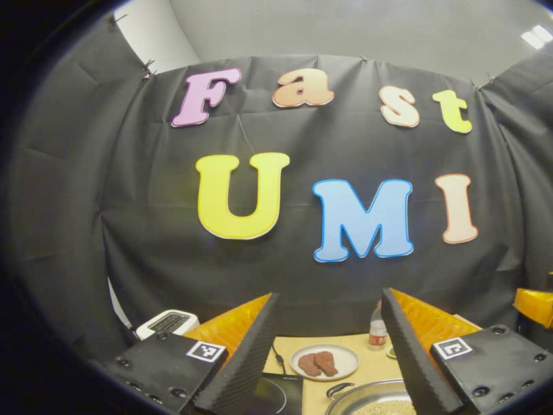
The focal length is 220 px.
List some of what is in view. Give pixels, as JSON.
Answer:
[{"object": "dark curved handle", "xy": [339, 388]}, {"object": "water bottle", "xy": [377, 329]}, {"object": "black induction cooktop", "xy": [273, 398]}]

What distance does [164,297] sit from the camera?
0.759m

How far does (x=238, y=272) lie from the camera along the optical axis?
73.0 cm

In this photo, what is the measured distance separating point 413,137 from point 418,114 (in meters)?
0.148

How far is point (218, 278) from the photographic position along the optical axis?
2.423 ft

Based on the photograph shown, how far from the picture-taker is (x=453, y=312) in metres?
0.574

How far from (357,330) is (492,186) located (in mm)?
908

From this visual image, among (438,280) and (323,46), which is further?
(323,46)

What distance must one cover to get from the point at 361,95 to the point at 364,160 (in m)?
0.330

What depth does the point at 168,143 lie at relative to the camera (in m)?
0.794

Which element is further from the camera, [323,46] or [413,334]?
[323,46]

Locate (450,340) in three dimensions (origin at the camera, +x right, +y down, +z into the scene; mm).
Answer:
(65, 65, 49)

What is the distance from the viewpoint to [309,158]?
72.0 centimetres

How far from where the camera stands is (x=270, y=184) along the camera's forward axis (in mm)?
722

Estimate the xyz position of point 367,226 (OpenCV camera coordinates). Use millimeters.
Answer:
(298, 74, 663)

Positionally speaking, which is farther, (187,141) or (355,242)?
(187,141)

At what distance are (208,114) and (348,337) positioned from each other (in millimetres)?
1128

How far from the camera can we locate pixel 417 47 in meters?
1.175
